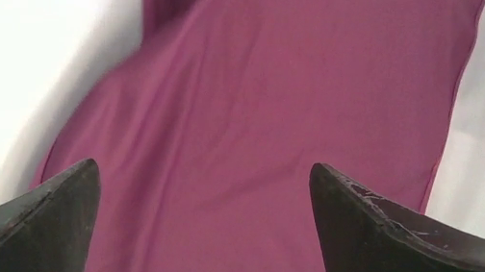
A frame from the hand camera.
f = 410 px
How much more forward travel do the fingers need to be level with the napkin located at (278,113)? No need to be exact. Reply in plain English.
The napkin located at (278,113) lies ahead of the gripper tips, along the gripper axis, by 14 cm.
Based on this wrist cam shot, is the napkin located at (278,113) left of where the TCP is now?
No.
